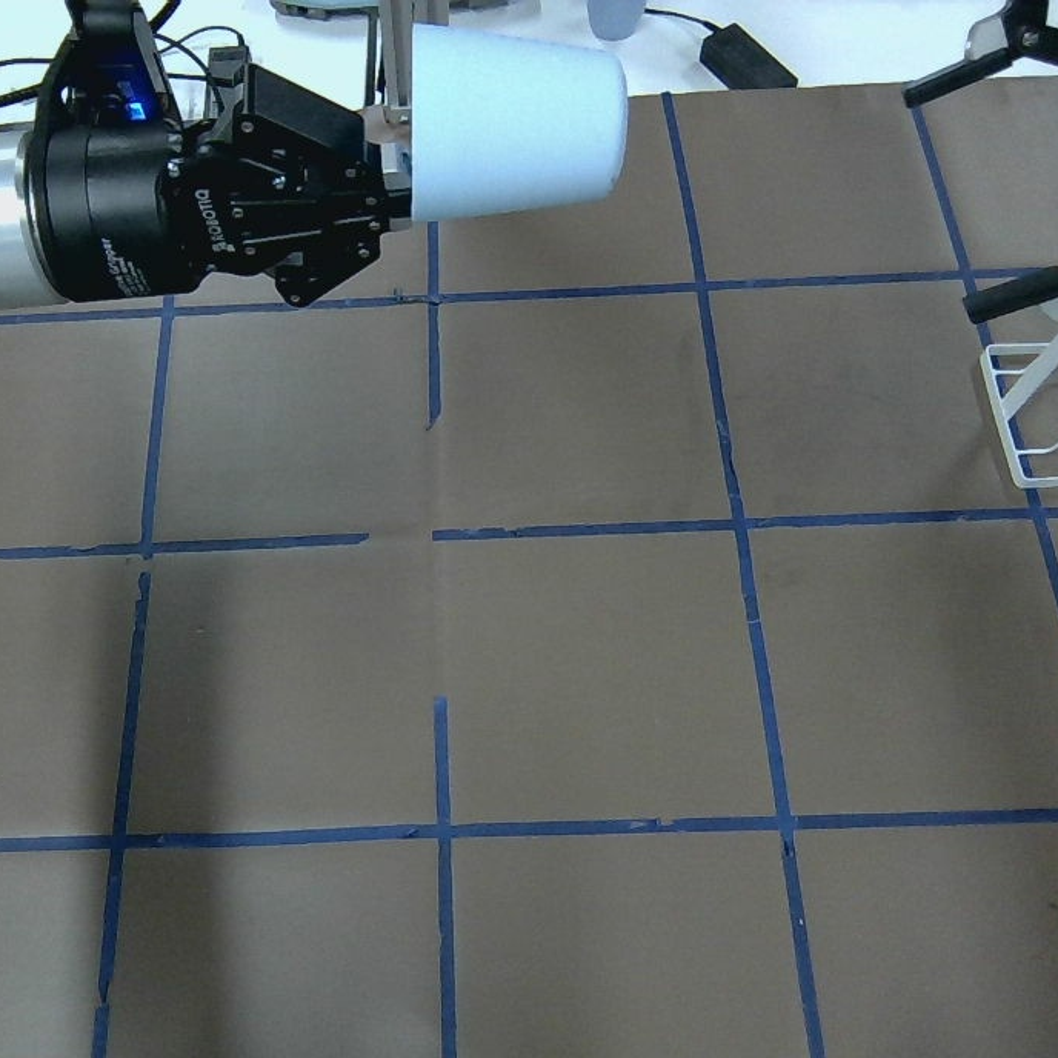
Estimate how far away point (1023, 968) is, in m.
0.73
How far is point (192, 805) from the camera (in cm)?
80.3
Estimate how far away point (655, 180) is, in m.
1.03
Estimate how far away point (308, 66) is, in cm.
121.9
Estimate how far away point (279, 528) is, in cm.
89.8
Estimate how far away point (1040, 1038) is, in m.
0.71
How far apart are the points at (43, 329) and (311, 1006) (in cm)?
63.7
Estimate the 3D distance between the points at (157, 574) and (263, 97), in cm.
52.1
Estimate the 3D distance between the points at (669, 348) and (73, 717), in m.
0.59
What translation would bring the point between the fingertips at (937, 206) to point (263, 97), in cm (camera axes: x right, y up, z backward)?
-27.4, 3.9, 1.5
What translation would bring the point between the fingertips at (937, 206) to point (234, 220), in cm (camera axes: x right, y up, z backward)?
-29.2, 0.1, -2.2
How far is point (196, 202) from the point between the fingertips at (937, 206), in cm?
31.0
